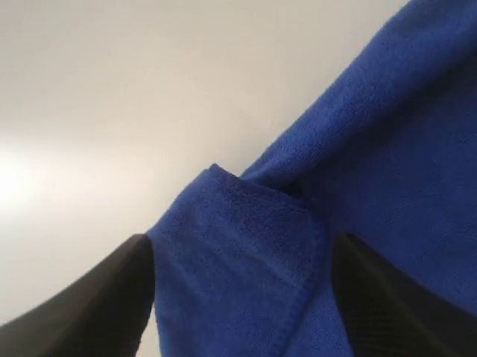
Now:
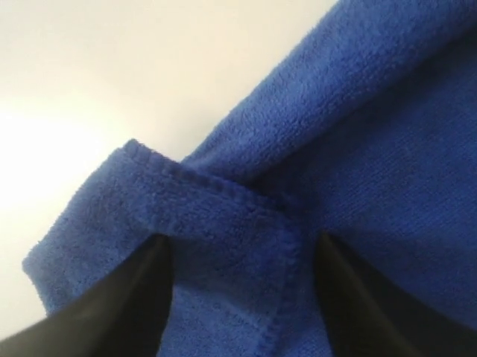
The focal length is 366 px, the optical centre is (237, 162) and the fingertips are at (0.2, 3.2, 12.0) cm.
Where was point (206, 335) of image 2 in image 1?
[259, 293]
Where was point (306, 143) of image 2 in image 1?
[328, 157]
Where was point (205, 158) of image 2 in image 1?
[261, 168]
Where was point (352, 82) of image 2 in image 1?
[358, 117]
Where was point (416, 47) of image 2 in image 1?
[395, 97]
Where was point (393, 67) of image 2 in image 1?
[382, 108]
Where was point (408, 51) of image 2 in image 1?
[391, 99]
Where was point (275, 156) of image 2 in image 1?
[310, 164]
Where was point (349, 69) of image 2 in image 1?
[355, 109]
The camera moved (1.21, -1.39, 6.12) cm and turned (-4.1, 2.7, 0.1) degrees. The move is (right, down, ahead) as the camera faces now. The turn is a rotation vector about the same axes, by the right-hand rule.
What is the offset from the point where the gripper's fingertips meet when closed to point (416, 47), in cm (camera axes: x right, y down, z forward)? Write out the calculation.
Same point in image 1: (395, 97)
Lens distortion: small
With the camera's turn undone = (395, 97) rotated by (4.1, -2.7, -0.1) degrees = (377, 71)
Parallax in x = 377 - 416 = -39 px
Pixels from centre = 377 - 237 = 140 px
Depth = (focal length * move right - pixels from centre * move ahead) / parallax = (366 * 1.21 - 140 * 6.12) / (-39) = (442.86 - 856.8) / (-39) = -413.94 / (-39) = 10.6 cm
Right of the camera = (x - centre x) * depth / focal length = (416 - 237) * 10.6 / 366 = 5.2 cm
Down from the camera = (y - centre y) * depth / focal length = (47 - 162) * 10.6 / 366 = -3.3 cm
From the fingertips = (right, down, depth) - fingertips = (5.2, -3.3, 10.6) - (0.2, 3.2, 12.0) = (5.0, -6.5, -1.4) cm
Between the fingers? no
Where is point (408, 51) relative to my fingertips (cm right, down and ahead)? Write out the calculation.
Same point in image 1: (391, 99)
Lens distortion: small
With the camera's turn undone = (391, 99) rotated by (4.1, -2.7, -0.1) degrees = (373, 73)
Parallax in x = 373 - 408 = -35 px
Pixels from centre = 373 - 237 = 136 px
Depth = (focal length * move right - pixels from centre * move ahead) / parallax = (366 * 1.21 - 136 * 6.12) / (-35) = (442.86 - 832.32) / (-35) = -389.46 / (-35) = 11.1 cm
Right of the camera = (x - centre x) * depth / focal length = (408 - 237) * 11.1 / 366 = 5.2 cm
Down from the camera = (y - centre y) * depth / focal length = (51 - 162) * 11.1 / 366 = -3.4 cm
From the fingertips = (right, down, depth) - fingertips = (5.2, -3.4, 11.1) - (0.2, 3.2, 12.0) = (5.0, -6.6, -0.9) cm
Between the fingers? no
